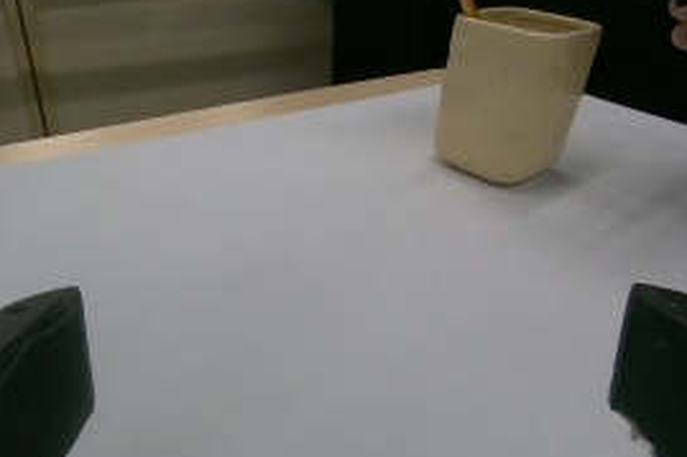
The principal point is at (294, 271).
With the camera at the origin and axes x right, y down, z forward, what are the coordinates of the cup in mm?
(150, -143, 363)
